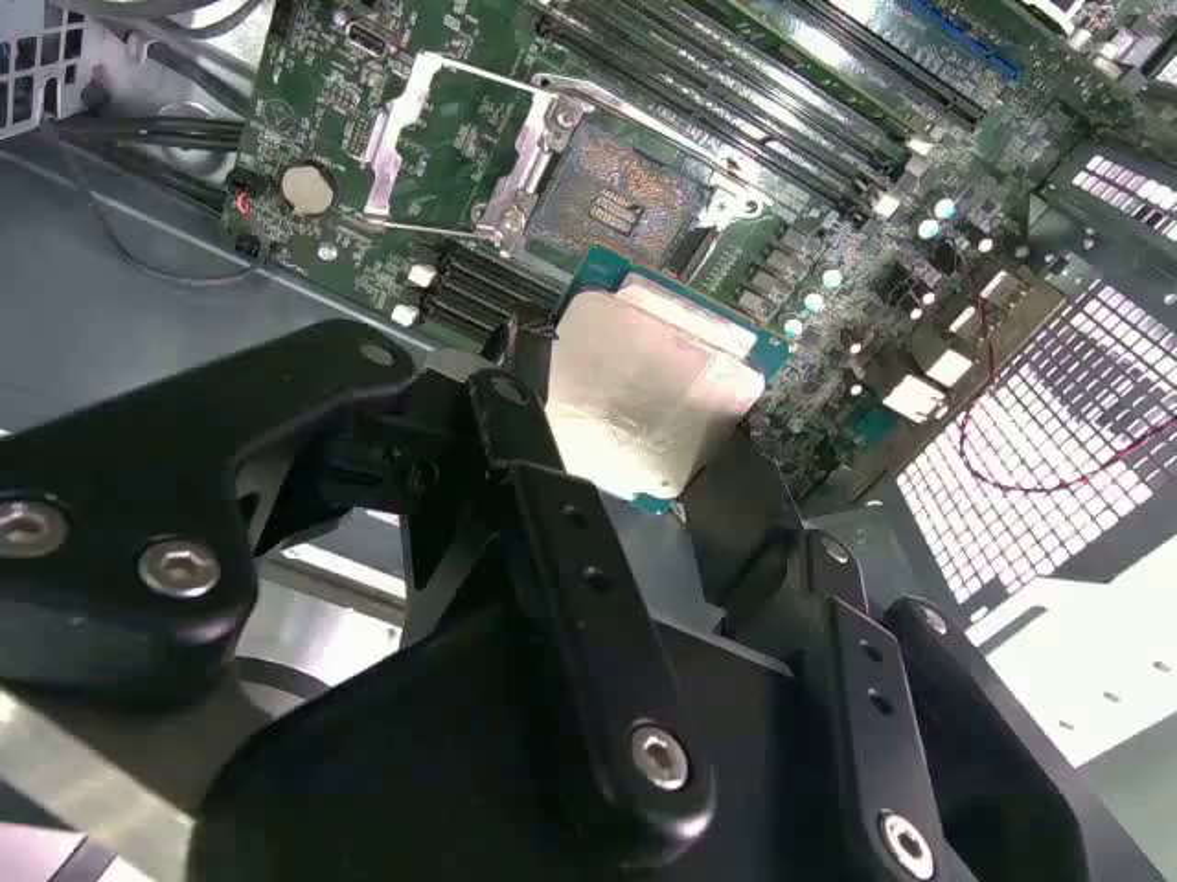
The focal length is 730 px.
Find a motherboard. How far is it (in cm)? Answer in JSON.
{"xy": [832, 166], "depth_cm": 28.3}
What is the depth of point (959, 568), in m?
0.274
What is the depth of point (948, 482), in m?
0.298
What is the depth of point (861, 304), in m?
0.318
